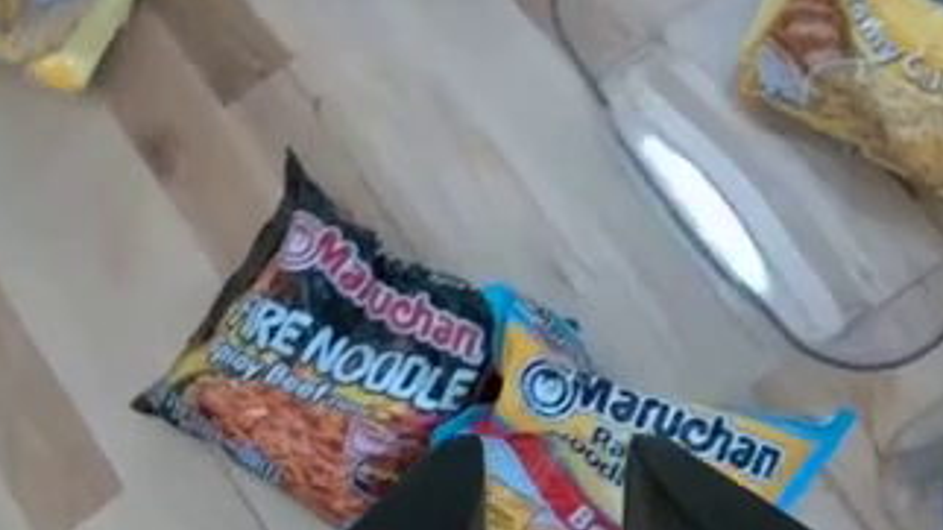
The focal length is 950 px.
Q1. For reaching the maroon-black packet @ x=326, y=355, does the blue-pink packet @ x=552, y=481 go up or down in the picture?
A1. Up

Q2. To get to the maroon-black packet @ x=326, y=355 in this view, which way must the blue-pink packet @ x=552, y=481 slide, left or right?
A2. Left

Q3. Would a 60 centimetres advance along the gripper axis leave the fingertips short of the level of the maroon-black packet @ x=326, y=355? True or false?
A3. False

